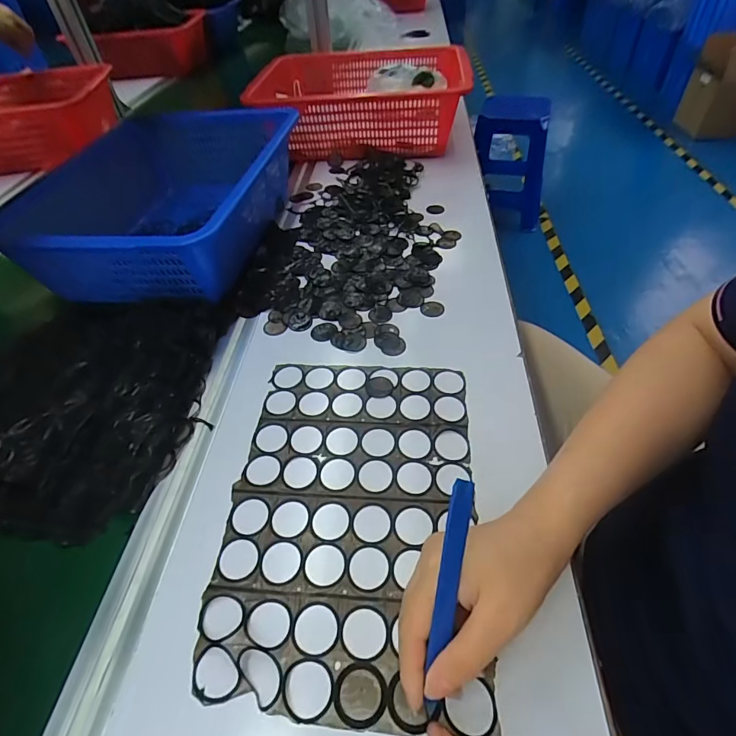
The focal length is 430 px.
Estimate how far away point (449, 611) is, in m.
0.242
